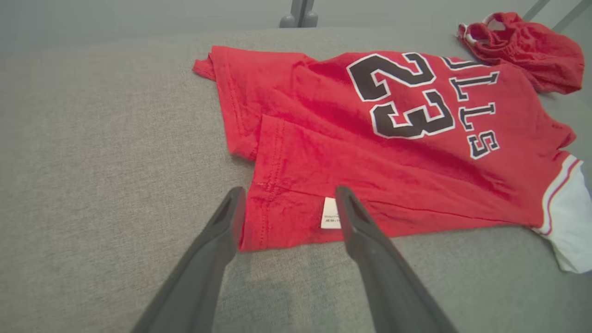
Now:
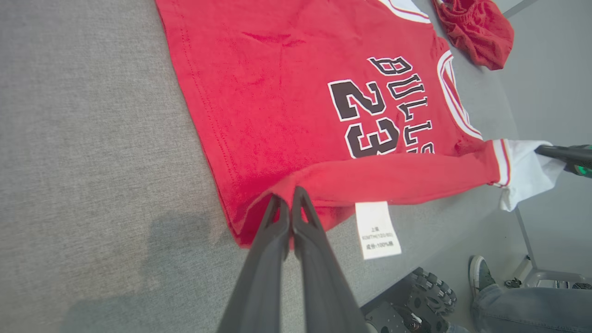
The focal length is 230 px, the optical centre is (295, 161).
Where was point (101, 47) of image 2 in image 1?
[109, 184]
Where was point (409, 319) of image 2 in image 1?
out of view
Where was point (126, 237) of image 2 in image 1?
out of view
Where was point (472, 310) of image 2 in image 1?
out of view
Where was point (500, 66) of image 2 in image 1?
[577, 87]
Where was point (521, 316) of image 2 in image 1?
out of view
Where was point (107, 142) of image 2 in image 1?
[103, 289]
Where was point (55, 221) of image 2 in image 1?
out of view
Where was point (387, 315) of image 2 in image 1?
out of view
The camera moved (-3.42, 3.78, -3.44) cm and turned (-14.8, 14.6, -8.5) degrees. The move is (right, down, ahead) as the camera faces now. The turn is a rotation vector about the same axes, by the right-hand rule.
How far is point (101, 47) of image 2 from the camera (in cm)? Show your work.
Same point in image 1: (109, 184)
Lens distortion: too large to triangulate
Depth ≈ 15.7 cm
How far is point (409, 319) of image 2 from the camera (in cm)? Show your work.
Same point in image 1: out of view, so can't triangulate
Depth ≈ 50.9 cm
